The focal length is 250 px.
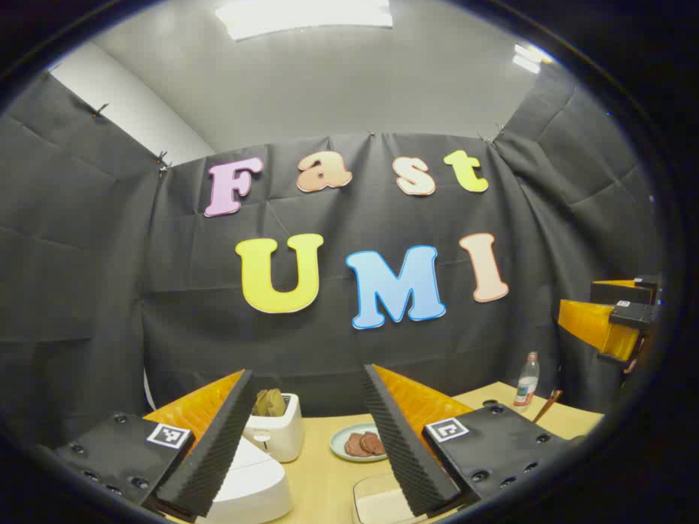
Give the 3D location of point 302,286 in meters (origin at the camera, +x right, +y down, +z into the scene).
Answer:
(-0.174, 0.104, 0.877)

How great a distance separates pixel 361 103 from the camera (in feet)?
7.118

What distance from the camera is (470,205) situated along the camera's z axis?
0.905m

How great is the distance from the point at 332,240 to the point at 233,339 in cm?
59.3

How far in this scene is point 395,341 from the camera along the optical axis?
80.9 centimetres

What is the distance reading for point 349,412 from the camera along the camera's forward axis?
0.760m

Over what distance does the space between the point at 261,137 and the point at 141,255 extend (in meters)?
2.594

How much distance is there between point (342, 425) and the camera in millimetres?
665

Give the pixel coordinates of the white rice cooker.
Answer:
(248, 485)

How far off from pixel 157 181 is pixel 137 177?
190mm

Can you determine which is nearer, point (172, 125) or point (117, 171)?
point (117, 171)

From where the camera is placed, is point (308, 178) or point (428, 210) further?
point (308, 178)

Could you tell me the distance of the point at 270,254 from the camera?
36.16 inches

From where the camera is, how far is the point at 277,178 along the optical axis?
1.056 meters

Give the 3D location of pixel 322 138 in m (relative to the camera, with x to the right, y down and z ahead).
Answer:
(-0.112, -0.758, 1.133)

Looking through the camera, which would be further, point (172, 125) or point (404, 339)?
point (172, 125)

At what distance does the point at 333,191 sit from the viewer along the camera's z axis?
994 millimetres

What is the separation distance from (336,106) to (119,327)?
9.807 ft
